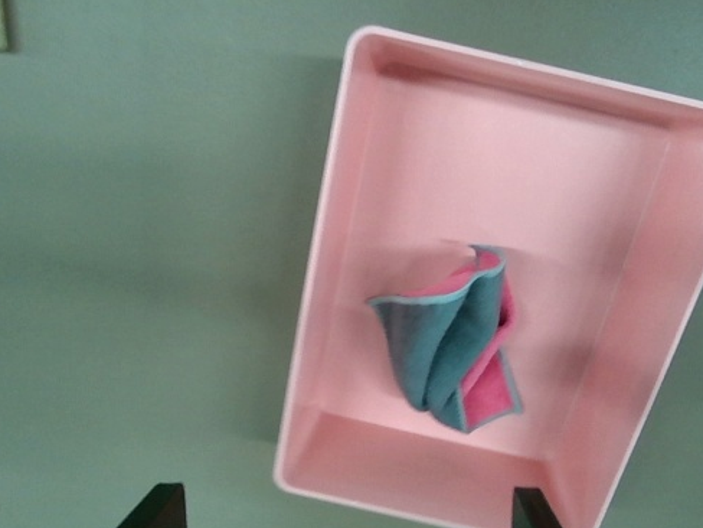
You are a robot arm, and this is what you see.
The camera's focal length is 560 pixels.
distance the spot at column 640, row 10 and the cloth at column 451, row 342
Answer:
About 266 millimeters apart.
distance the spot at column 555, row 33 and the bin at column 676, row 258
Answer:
About 178 millimeters apart.
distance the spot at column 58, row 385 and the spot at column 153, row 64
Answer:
About 306 millimeters apart.
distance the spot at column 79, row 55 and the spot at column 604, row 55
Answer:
About 389 millimeters apart.
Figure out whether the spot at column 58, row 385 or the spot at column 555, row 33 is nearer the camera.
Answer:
The spot at column 555, row 33 sits closer.
